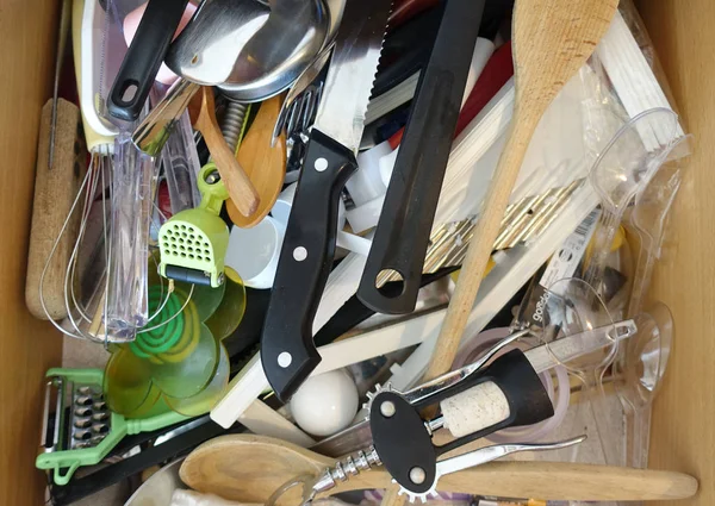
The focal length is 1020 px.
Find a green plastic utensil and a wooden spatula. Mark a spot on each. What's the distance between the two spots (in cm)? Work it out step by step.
Green plastic utensil: pixel (85, 423), depth ≈ 57.5 cm
Wooden spatula: pixel (495, 478), depth ≈ 53.0 cm
Difference in the image plane ≈ 22.5 cm
Depth difference = 57.5 − 53.0 = 4.5 cm
Straight-line distance = √(difference in the image plane² + depth difference²) = √(22.5² + 4.5²) = 22.9 cm
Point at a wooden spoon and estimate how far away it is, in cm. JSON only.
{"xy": [262, 163], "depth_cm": 54.5}
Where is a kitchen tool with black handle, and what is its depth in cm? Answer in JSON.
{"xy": [304, 263], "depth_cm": 51.3}
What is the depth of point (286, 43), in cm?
53.6
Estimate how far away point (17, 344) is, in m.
0.55
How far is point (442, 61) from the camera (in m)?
0.52
